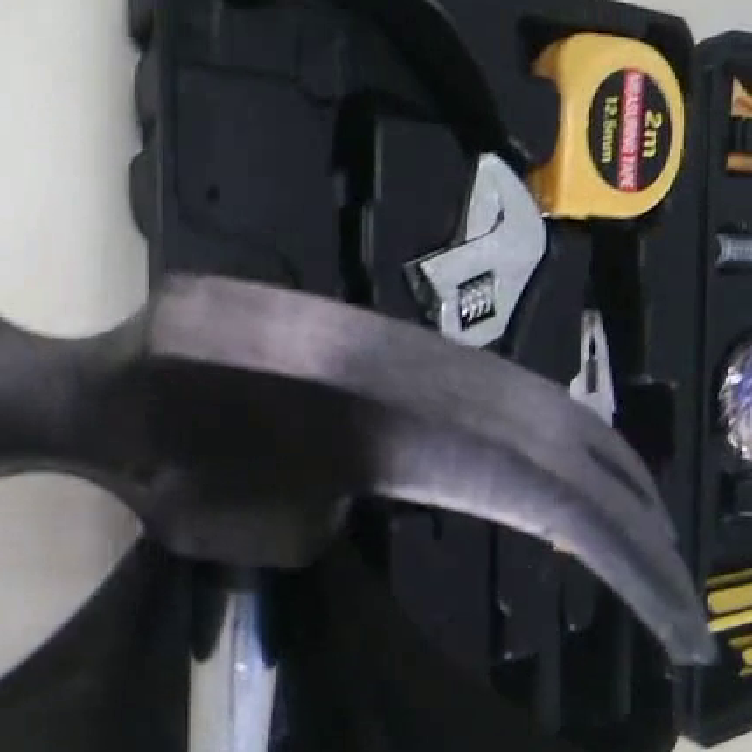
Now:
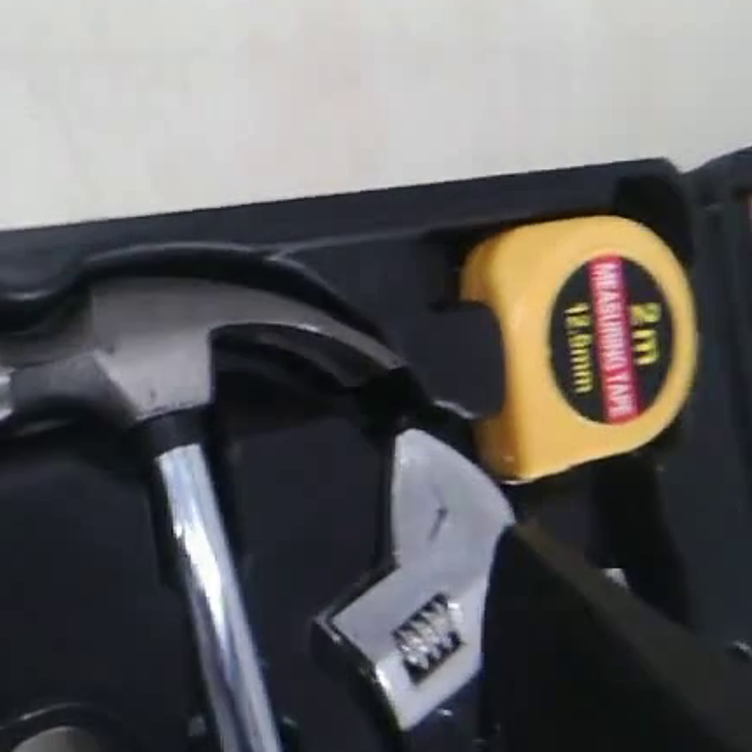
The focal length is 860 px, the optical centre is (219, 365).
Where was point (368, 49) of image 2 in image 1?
out of view
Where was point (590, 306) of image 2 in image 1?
[619, 102]
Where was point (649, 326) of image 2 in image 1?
[655, 129]
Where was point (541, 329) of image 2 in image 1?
[585, 107]
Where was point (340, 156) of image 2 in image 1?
out of view
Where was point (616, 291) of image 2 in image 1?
[638, 96]
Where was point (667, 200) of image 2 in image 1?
[679, 50]
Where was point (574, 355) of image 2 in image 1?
[604, 134]
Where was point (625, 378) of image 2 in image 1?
[633, 161]
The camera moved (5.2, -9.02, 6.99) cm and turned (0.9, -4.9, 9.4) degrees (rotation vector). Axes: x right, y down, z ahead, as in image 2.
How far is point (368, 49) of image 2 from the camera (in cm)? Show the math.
Same point in image 1: out of view, so can't triangulate
Depth by eye ≈ 21.6 cm
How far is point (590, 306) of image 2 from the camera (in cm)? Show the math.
Same point in image 1: (619, 102)
Lens distortion: small
Without the rotation = (619, 102) rotated by (-0.9, 4.9, -9.4) degrees = (659, 36)
Disparity in y = 36 − 306 = -270 px
Pixels from centre = 36 − 365 = -329 px
Depth = (focal length × move down − pixels from centre × move ahead) ÷ disparity = (860 × (-9.02) − (-329) × 6.99) ÷ (-270) = (-7757.2 − (-2299.71)) ÷ (-270) = -5457.49 ÷ (-270) = 20.2 cm
